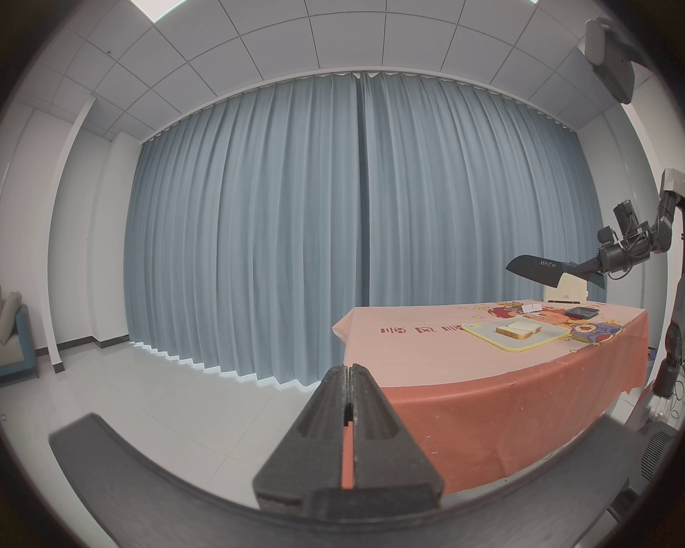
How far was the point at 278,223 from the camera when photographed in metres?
1.30

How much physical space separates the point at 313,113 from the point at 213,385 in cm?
243.2

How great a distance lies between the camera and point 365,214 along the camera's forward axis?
49.76 inches

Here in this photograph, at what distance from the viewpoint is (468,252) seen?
119.8cm

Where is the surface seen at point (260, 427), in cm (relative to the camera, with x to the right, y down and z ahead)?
(-48.1, 92.2, 85.0)

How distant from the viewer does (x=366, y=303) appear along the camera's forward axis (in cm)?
125.6

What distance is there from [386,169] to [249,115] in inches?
55.27

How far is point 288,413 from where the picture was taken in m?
1.02

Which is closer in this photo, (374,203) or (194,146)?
(374,203)

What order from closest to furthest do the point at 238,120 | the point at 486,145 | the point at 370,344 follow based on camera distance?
the point at 370,344, the point at 486,145, the point at 238,120

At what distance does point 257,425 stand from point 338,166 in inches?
71.83

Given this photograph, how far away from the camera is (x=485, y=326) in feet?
1.34

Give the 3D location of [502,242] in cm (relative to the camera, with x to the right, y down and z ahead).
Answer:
(125.6, -24.0, 116.1)

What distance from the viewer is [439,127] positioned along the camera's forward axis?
117.2 cm

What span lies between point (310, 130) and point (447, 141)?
3.715 ft

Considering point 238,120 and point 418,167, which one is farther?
point 238,120

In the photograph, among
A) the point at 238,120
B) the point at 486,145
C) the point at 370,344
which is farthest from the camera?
the point at 238,120

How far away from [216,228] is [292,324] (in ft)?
3.34

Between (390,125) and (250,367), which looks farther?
(250,367)

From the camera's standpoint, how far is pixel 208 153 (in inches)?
53.67

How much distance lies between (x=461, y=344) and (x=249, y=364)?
1.59 meters

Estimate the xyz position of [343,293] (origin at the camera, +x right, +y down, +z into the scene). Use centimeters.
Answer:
(1.3, 14.2, 127.0)

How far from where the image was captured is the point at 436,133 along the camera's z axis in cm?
119.4
